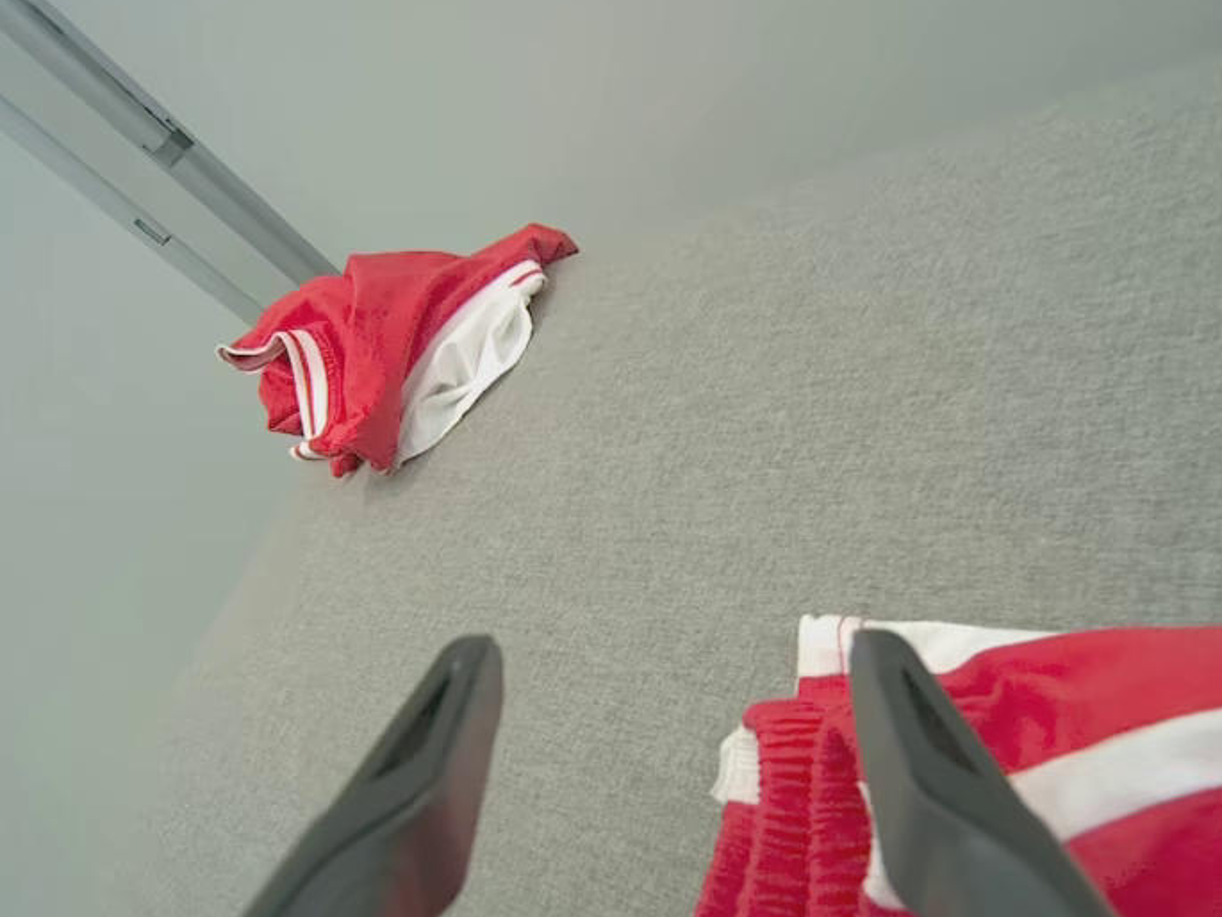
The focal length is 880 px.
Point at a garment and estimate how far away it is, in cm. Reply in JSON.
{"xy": [377, 346], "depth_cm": 42.1}
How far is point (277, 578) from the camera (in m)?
0.48
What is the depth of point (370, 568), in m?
0.41
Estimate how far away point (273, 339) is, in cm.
48.0
